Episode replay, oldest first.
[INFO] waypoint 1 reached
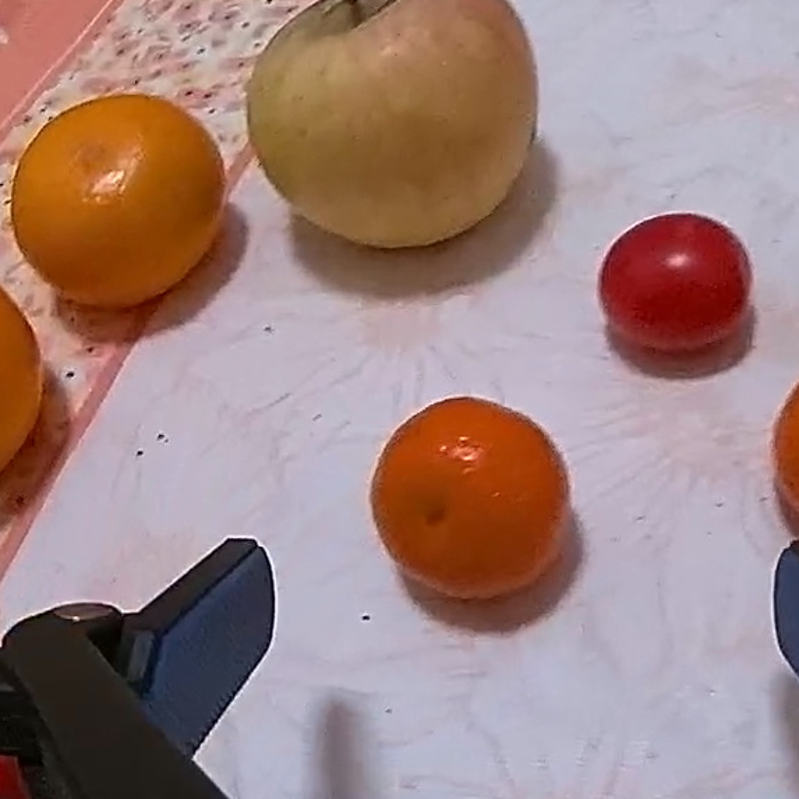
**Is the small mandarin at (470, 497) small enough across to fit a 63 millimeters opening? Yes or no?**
yes

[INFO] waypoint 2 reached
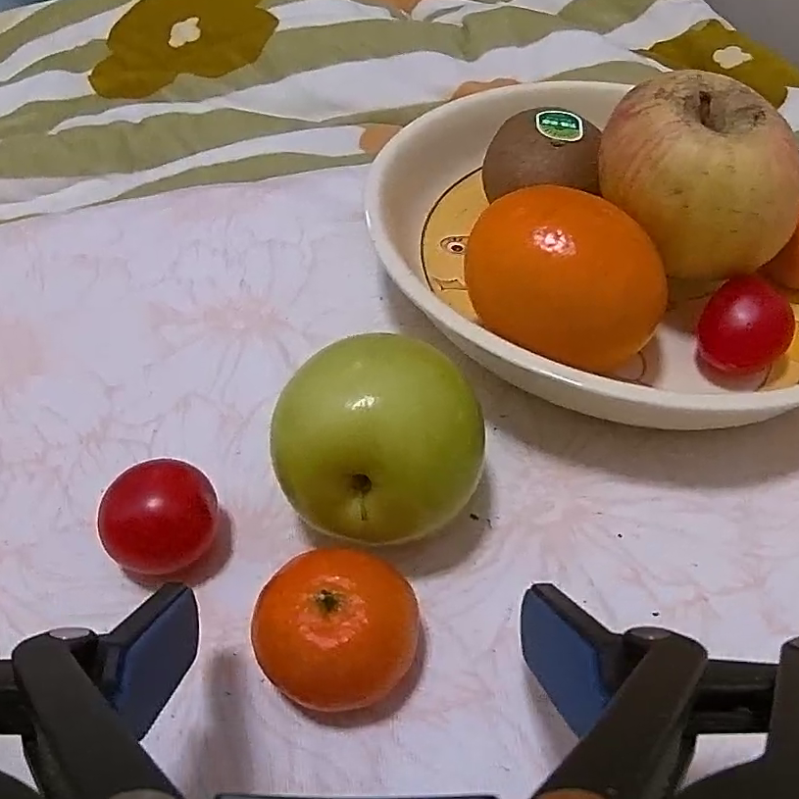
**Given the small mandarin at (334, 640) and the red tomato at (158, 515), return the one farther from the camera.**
I think the red tomato.

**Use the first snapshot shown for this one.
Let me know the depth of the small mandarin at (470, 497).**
Close to 182 millimeters.

